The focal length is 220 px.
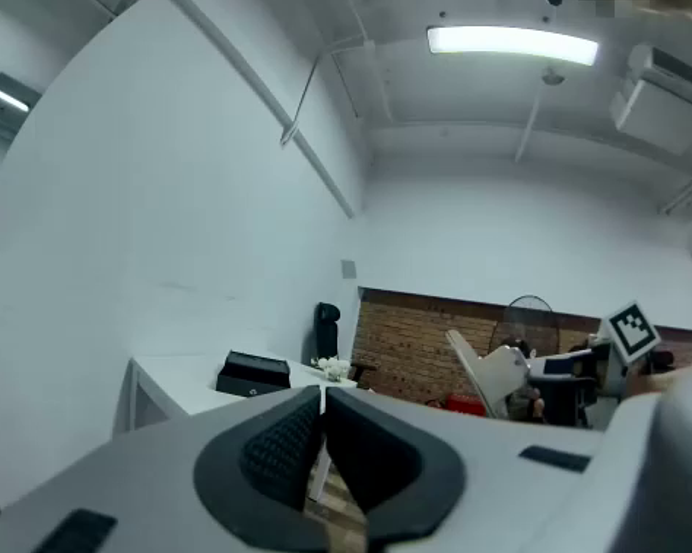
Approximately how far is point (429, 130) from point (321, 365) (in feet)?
8.62

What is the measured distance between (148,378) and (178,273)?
421 millimetres

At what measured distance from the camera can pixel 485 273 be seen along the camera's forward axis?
2.05 meters

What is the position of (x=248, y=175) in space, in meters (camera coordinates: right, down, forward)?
(-0.499, -0.533, 1.027)

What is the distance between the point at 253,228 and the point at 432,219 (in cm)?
192.5

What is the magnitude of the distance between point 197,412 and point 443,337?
223.1cm

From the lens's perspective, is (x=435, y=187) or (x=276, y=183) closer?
(x=276, y=183)

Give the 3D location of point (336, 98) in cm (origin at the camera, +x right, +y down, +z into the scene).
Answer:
(-5.2, -160.7, 167.6)

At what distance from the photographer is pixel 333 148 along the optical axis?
173.7 centimetres

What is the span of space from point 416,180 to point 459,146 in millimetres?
678

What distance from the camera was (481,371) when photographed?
25.4cm

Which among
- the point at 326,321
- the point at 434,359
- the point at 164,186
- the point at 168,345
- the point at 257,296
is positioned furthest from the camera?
the point at 434,359

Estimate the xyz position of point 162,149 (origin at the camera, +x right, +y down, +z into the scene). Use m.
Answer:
(-0.670, -0.483, 0.593)

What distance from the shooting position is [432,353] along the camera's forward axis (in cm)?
215.8

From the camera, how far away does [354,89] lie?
6.139 ft

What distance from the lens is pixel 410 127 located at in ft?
7.26

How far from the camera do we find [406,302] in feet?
7.77

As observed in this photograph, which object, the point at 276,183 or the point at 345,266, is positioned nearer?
the point at 276,183

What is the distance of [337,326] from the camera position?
226.4 centimetres

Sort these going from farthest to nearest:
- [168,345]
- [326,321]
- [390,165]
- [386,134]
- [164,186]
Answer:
[390,165], [386,134], [326,321], [168,345], [164,186]

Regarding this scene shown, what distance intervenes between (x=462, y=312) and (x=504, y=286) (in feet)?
1.64

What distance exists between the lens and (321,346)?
1776mm

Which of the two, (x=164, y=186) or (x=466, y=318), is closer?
(x=164, y=186)
